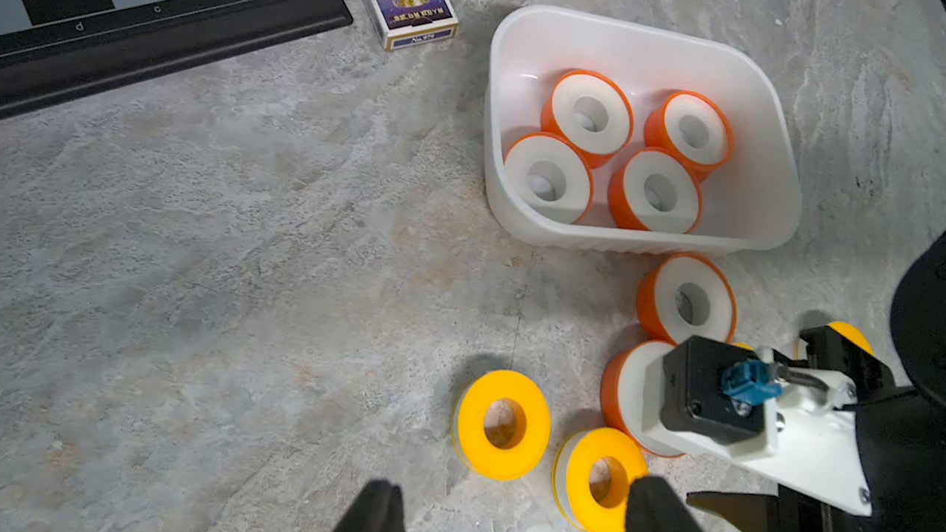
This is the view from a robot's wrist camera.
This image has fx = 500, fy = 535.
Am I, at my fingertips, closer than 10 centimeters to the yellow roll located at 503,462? Nope
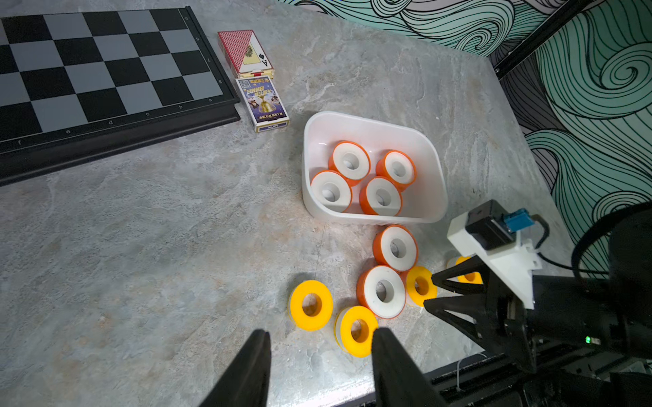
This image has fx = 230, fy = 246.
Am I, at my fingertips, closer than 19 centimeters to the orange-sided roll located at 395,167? Nope
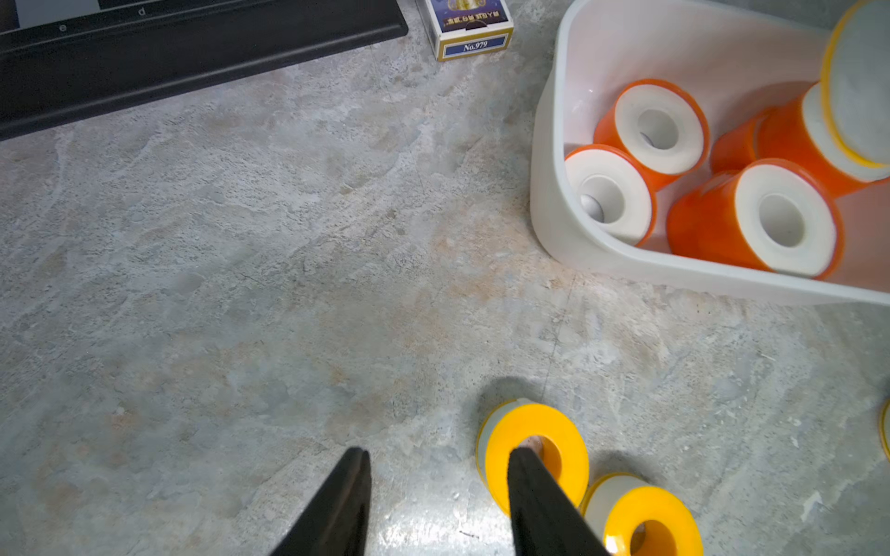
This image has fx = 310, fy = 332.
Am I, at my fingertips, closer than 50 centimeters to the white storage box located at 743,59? Yep
